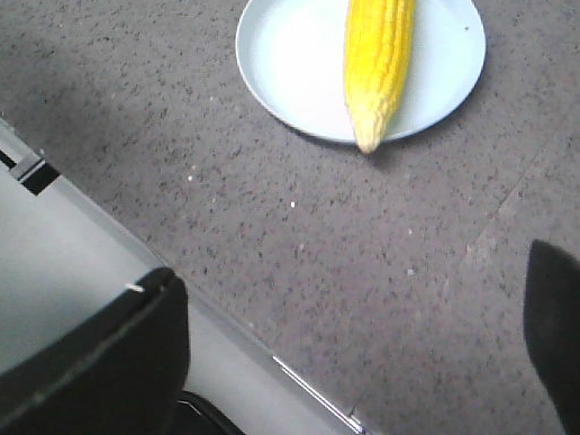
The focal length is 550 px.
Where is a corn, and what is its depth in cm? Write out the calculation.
Location: (381, 7)
Edge pixels: (345, 42), (410, 47)
Size in pixels = sqrt((410 - 345)^2 + (47 - 42)^2) = 65 px
True size: about 4.5 cm
Depth = focal length * true size / size in pixels = 550 * 4.5 / 65 = 38.1 cm
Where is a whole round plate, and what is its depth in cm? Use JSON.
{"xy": [291, 25], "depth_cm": 43.6}
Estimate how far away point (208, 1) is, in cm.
45.3
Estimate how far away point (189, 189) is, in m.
0.37
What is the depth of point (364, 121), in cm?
34.9
